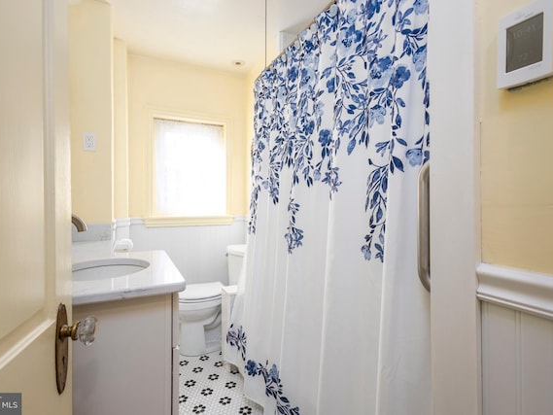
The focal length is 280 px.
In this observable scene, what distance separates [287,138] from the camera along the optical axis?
142 cm

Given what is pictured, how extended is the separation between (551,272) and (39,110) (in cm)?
89

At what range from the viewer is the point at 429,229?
711mm

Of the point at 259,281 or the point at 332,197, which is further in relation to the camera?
the point at 259,281

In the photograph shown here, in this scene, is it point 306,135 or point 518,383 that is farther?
point 306,135

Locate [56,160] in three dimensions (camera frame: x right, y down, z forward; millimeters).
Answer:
(-419, -89, 513)

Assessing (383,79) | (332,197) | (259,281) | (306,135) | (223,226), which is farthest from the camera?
(223,226)

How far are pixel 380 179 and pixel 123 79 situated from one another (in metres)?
2.25

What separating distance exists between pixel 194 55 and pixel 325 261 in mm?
2216

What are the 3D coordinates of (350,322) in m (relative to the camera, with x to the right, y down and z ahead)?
(0.27, 0.42, 1.02)

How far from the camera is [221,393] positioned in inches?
64.2

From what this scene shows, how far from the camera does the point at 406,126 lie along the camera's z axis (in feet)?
2.79

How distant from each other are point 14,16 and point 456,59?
76cm

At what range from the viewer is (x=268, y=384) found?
1.40m

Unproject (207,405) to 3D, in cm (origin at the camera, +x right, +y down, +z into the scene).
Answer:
(-38, 110, 152)

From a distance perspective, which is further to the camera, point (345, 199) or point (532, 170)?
point (345, 199)

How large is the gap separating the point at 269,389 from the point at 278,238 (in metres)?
0.75

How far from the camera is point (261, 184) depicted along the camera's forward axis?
65.9 inches

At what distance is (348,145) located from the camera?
103 centimetres

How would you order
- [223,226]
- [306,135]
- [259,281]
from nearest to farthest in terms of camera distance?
[306,135] → [259,281] → [223,226]

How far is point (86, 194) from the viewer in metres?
1.78

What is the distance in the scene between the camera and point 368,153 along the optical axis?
96cm

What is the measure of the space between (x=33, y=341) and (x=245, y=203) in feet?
7.91
